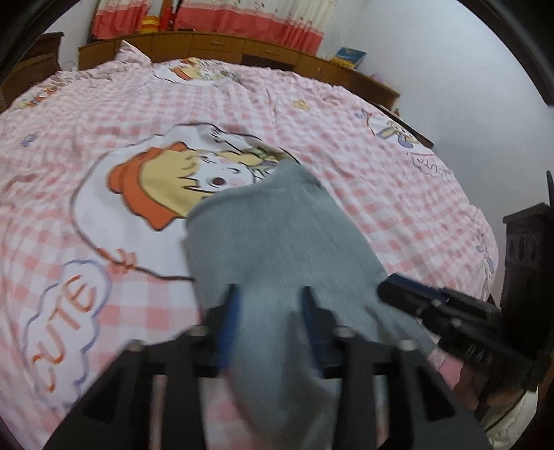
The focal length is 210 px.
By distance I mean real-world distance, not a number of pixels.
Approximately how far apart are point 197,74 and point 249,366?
74.5 centimetres

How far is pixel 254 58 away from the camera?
1578 mm

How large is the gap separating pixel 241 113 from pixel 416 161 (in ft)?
1.59

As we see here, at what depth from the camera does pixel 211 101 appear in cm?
36.9

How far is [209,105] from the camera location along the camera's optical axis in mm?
356

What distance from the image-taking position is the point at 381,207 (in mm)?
301

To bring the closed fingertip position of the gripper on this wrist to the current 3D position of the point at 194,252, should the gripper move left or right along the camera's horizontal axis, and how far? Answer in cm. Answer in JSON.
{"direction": "left", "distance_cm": 5.1}

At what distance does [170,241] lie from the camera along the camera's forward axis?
16.1 centimetres

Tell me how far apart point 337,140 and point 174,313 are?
443mm

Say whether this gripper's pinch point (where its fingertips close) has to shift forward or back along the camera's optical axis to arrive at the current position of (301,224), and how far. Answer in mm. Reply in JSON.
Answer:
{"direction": "forward", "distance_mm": 55}

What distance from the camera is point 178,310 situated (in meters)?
0.12

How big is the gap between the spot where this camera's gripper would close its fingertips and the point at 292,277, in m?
0.03

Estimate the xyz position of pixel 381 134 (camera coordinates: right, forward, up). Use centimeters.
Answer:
(36.1, 55.0, 32.6)

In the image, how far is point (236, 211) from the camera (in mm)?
152

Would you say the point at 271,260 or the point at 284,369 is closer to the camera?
the point at 284,369

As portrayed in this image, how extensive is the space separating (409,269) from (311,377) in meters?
0.22

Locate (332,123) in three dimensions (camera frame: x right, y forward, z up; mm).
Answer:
(177, 504, 310)

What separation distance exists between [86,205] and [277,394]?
254 millimetres

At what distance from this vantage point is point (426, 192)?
41.3cm

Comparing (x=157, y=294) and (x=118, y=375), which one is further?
(x=157, y=294)

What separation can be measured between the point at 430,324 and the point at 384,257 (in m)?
0.15

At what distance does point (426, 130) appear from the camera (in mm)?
1365

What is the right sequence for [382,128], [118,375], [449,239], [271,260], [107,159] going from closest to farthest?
[118,375] < [271,260] < [107,159] < [449,239] < [382,128]

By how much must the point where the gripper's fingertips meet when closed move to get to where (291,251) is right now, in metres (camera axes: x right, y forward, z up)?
(0.018, 0.037, 0.023)

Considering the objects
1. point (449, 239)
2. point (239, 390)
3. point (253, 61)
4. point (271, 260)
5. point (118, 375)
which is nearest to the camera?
point (118, 375)

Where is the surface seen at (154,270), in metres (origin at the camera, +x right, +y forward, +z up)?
(-0.084, 0.140, -0.025)
